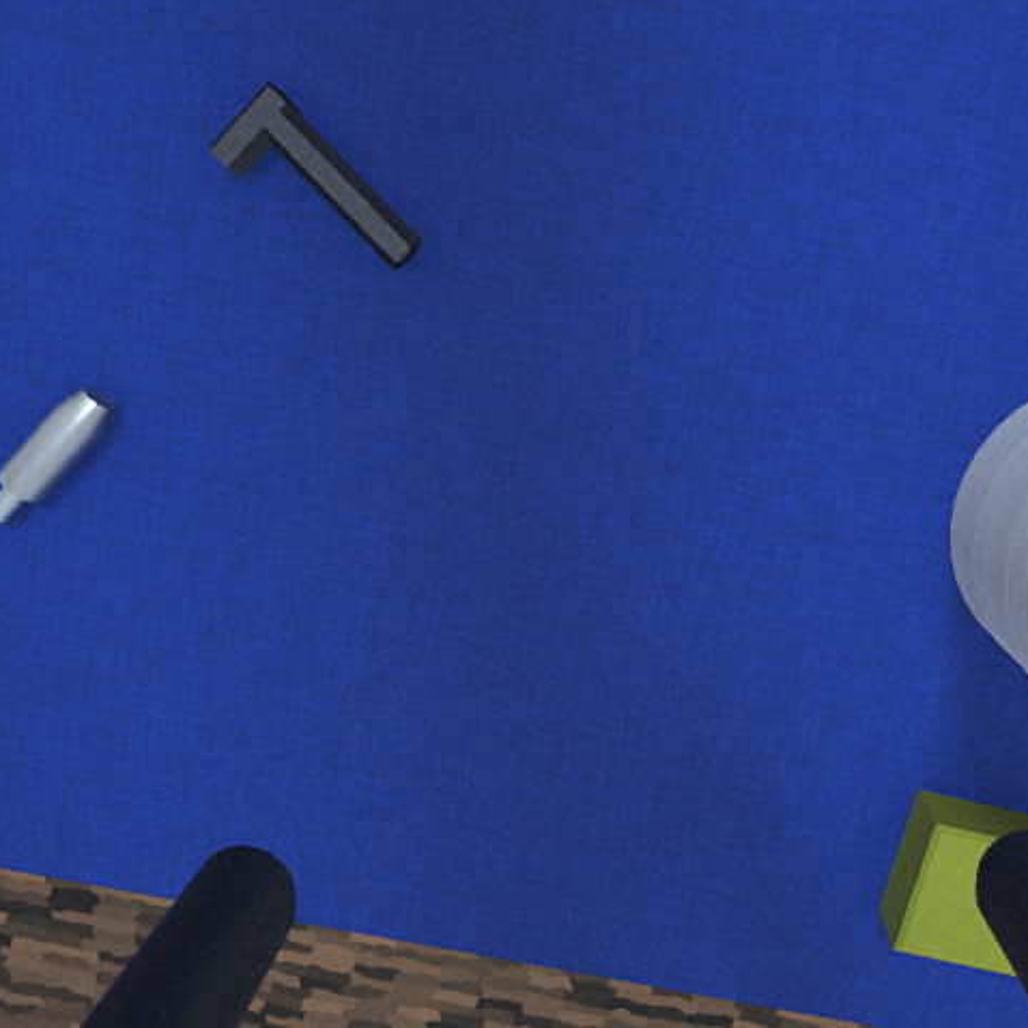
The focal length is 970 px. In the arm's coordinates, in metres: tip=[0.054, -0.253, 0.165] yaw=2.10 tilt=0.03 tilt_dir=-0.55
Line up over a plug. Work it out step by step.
Plug: pixel (50, 452)
Where the gripper would land: (647, 501)
Gap right in the picture ≈ -0.135 m
Gap up in the picture ≈ 0.015 m
Picture right, in the arm's axes = (cos(yaw), sin(yaw)) = (cos(2.10), sin(2.10)) = (-0.505, 0.863)
Picture up, in the arm's axes = (-sin(yaw), cos(yaw)) = (-0.863, -0.505)
Move = gap right * picture right + gap up * picture up = -0.135 * (-0.505, 0.863) + 0.015 * (-0.863, -0.505) = (0.055, -0.124) m
Target = tip + move = (0.054, -0.253) + (0.055, -0.124) = (0.109, -0.377) m
Distance to move = sqrt(0.055^2 + (-0.124)^2) = 0.136 m
Already lined up (within 0.02 m)? 0.136 >= 0.02, so no
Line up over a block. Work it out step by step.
Block: pixel (945, 876)
Where the gripper would land: (647, 501)
Gap right in the picture ≈ 0.070 m
Gap up in the picture ≈ -0.090 m
Picture right, in the arm's axes = (cos(yaw), sin(yaw)) = (cos(2.10), sin(2.10)) = (-0.505, 0.863)
Picture up, in the arm's axes = (-sin(yaw), cos(yaw)) = (-0.863, -0.505)
Move = gap right * picture right + gap up * picture up = 0.070 * (-0.505, 0.863) + (-0.090) * (-0.863, -0.505) = (0.042, 0.106) m
Target = tip + move = (0.054, -0.253) + (0.042, 0.106) = (0.096, -0.147) m
Distance to move = sqrt(0.042^2 + 0.106^2) = 0.114 m
Already lined up (within 0.02 m)? 0.114 >= 0.02, so no
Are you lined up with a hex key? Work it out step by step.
Hex key: pixel (317, 168)
Where the gripper would land: (647, 501)
Gap right in the picture ≈ -0.069 m
Gap up in the picture ≈ 0.075 m
Picture right, in the arm's axes = (cos(yaw), sin(yaw)) = (cos(2.10), sin(2.10)) = (-0.505, 0.863)
Picture up, in the arm's axes = (-sin(yaw), cos(yaw)) = (-0.863, -0.505)
Move = gap right * picture right + gap up * picture up = -0.069 * (-0.505, 0.863) + 0.075 * (-0.863, -0.505) = (-0.030, -0.097) m
Target = tip + move = (0.054, -0.253) + (-0.030, -0.097) = (0.024, -0.350) m
Distance to move = sqrt((-0.030)^2 + (-0.097)^2) = 0.102 m
Lined up (within 0.02 m)? 0.102 >= 0.02, so no
